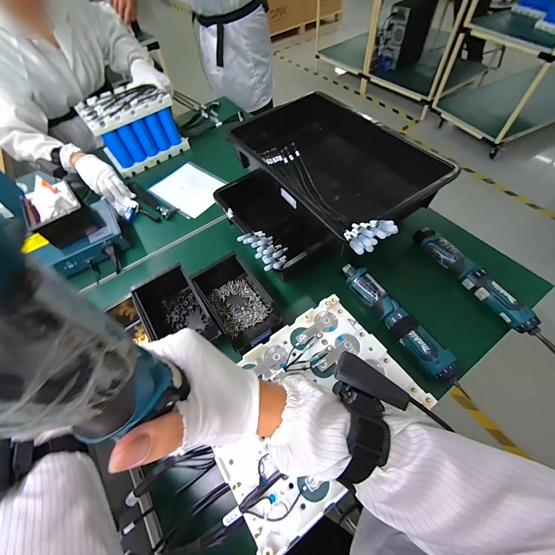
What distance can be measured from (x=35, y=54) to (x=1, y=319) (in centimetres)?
104.3

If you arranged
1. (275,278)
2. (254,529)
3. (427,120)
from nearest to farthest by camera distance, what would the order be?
(254,529) → (275,278) → (427,120)

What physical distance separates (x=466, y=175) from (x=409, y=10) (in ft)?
4.560

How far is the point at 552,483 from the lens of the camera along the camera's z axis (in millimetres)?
197

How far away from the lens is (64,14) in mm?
734

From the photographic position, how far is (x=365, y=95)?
236.5cm

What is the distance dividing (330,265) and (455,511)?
16.18 inches

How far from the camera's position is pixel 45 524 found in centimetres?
23.9

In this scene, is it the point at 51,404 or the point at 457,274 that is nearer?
the point at 51,404

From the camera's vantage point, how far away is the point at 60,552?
0.225m

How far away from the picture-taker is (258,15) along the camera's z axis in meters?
1.065

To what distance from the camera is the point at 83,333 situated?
0.086 m

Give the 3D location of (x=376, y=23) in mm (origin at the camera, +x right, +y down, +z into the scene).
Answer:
(758, -1951, 2012)

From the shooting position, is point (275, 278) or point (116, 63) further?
point (116, 63)

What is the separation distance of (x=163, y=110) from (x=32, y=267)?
0.904 metres

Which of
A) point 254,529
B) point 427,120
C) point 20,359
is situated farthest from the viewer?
point 427,120

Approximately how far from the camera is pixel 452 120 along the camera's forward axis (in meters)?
1.923

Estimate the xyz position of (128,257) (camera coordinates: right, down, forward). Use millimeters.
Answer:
(-364, -48, 639)

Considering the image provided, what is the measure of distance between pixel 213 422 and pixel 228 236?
21.67 inches

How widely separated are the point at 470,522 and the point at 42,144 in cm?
103.6

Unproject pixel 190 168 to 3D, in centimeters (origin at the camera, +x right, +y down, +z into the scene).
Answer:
(-26.5, -33.2, 79.9)

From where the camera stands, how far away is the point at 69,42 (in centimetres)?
75.2

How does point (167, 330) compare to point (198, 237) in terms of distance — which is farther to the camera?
point (198, 237)
